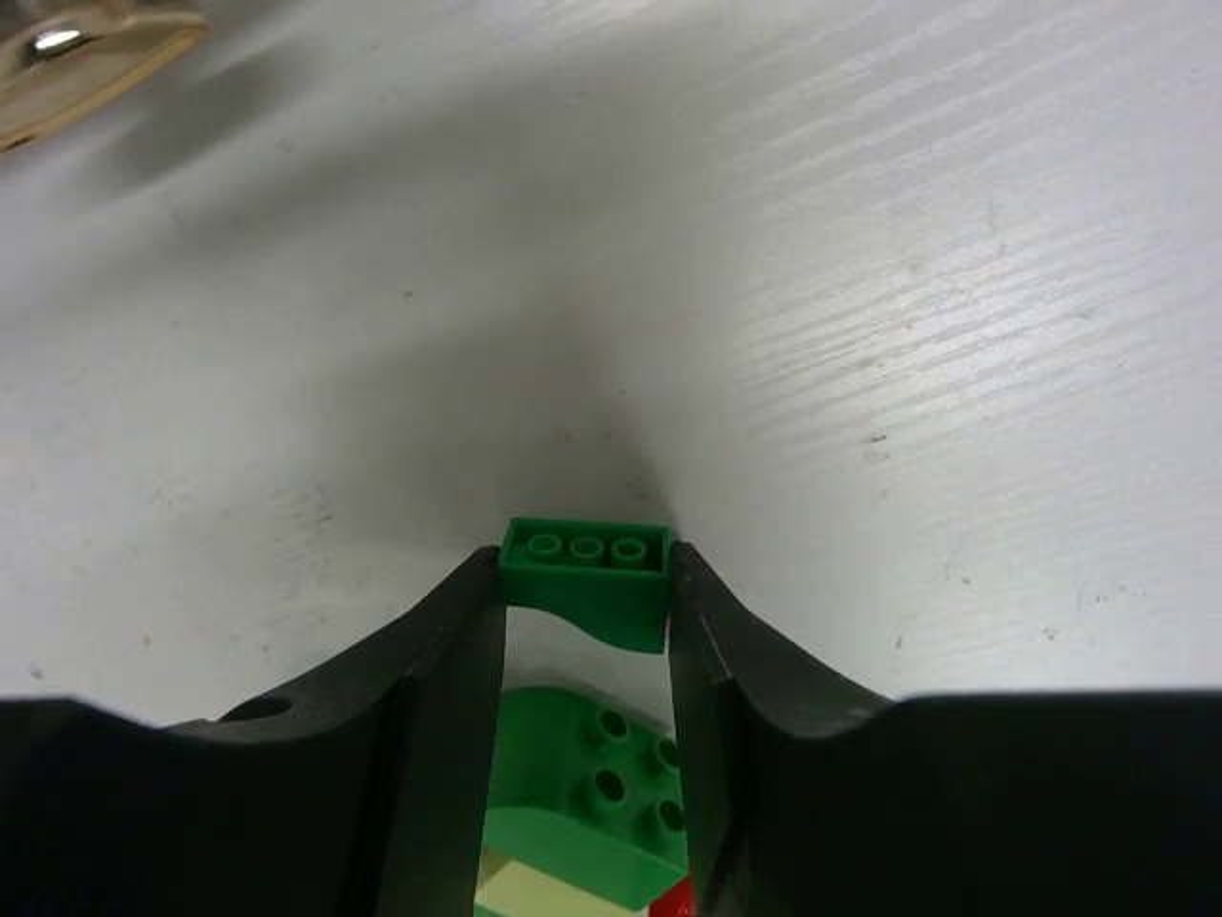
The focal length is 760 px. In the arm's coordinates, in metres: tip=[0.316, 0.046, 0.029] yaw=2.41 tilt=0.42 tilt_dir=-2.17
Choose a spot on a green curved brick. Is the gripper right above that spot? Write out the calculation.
Green curved brick: at (600, 574)
Spot straight below the gripper: (588, 561)
Offset right in the picture ~ 0.004 m
Offset up in the picture ~ 0.006 m
Picture right, in the arm's axes = (cos(yaw), sin(yaw)) = (cos(2.41), sin(2.41)) = (-0.744, 0.668)
Picture up, in the arm's axes = (-sin(yaw), cos(yaw)) = (-0.668, -0.744)
Move = offset right * picture right + offset up * picture up = 0.004 * (-0.744, 0.668) + 0.006 * (-0.668, -0.744) = (-0.007, -0.002) m
Target = tip + move = (0.316, 0.046) + (-0.007, -0.002) = (0.309, 0.044) m
Distance to move = sqrt((-0.007)**2 + (-0.002)**2) = 0.007 m
Lined up (within 0.02 m)? 0.007 < 0.02, so yes
